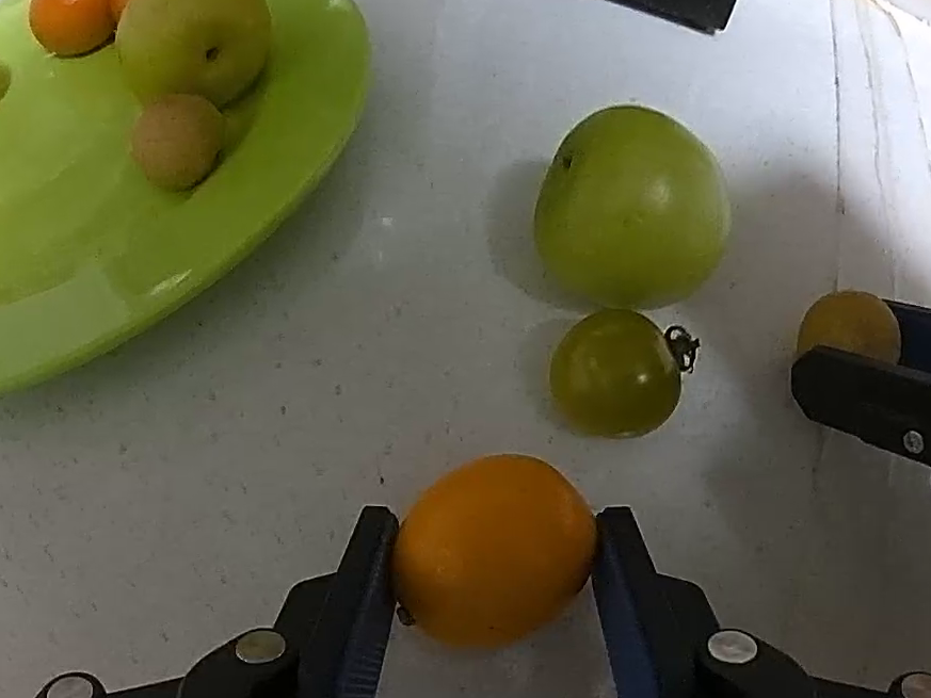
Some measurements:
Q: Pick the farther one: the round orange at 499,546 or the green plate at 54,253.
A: green plate
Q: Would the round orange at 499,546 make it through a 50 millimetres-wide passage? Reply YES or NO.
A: YES.
